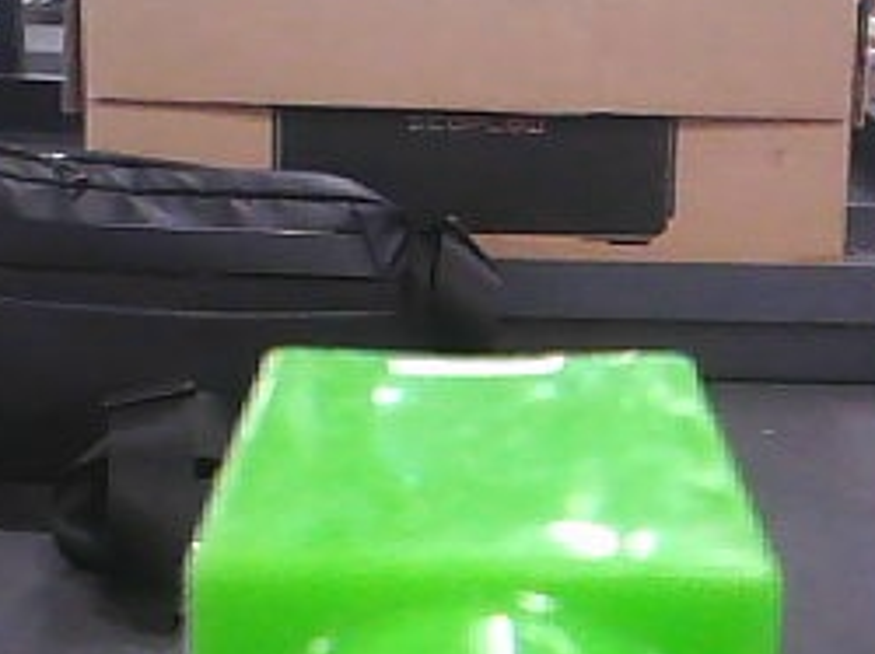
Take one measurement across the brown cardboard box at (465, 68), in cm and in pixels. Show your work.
Real size ≈ 44.6 cm
Edge pixels: (81, 57), (854, 81)
Apparent size = √((854 − 81)² + (81 − 57)²) = 773 px
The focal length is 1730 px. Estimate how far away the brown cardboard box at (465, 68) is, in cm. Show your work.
Distance = focal length × real size ÷ apparent size = 1730 × 44.6 ÷ 773 = 99.8 cm
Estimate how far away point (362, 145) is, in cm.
100.5
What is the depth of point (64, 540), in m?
0.77
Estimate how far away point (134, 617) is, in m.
0.76
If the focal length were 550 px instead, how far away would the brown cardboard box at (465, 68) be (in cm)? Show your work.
Distance = focal length × real size ÷ apparent size = 550 × 44.6 ÷ 773 = 31.7 cm
